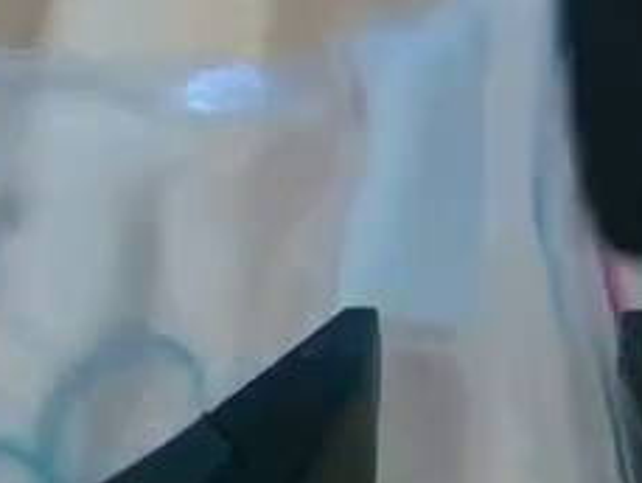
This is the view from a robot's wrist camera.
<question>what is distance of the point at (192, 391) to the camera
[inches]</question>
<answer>7.0in</answer>
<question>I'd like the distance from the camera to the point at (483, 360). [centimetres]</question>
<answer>17.8cm</answer>
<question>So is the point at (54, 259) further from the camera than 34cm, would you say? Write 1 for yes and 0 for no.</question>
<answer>0</answer>
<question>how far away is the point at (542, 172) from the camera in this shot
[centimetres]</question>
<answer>19.4cm</answer>
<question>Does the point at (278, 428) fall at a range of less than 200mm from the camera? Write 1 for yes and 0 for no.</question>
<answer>1</answer>
